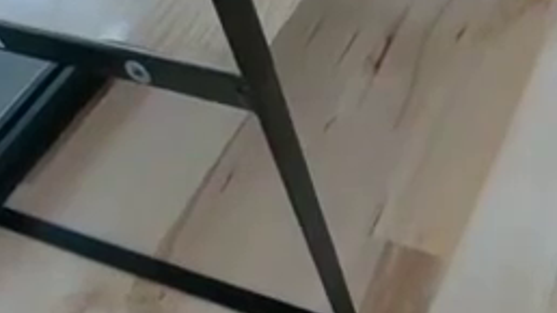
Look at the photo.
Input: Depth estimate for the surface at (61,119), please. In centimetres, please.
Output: Roughly 40.0 cm from the viewpoint.
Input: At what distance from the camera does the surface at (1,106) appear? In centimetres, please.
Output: Roughly 39.3 cm from the viewpoint.
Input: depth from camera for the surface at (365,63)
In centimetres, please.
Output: Looks like 38.2 cm.
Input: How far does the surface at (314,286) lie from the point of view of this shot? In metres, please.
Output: The camera is 0.300 m from the surface at (314,286).
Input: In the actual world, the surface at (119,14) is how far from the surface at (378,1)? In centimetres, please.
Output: Somewhere around 24.3 cm.
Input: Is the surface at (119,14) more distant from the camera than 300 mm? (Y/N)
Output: N
